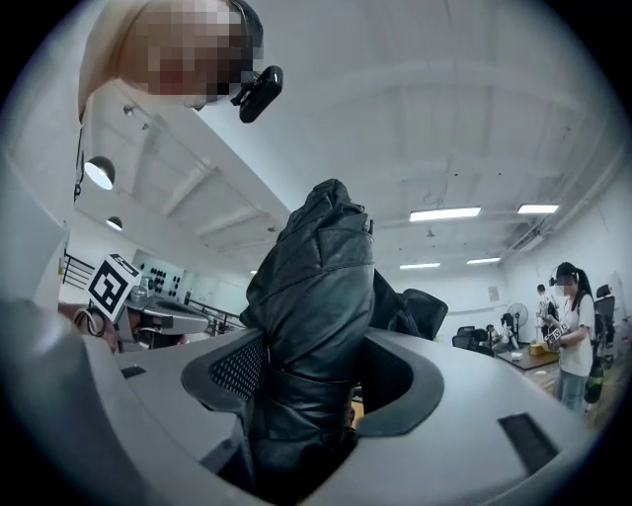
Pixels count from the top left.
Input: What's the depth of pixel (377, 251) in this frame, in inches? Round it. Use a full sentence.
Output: Along the camera's viewing axis, pixel (377, 251) is 193 in out.
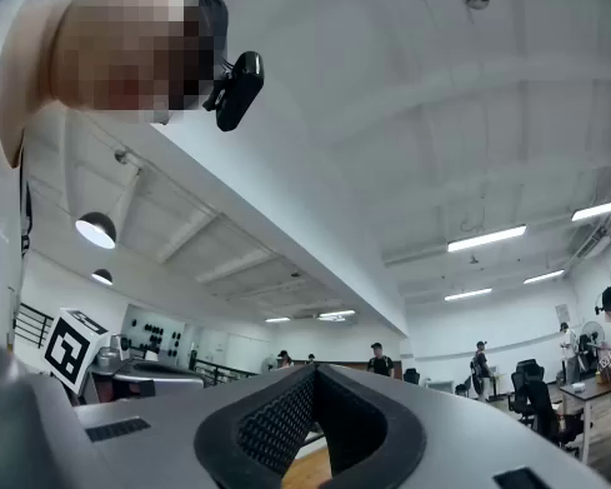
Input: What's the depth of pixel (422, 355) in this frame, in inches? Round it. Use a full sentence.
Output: Along the camera's viewing axis, pixel (422, 355) is 180 in out.
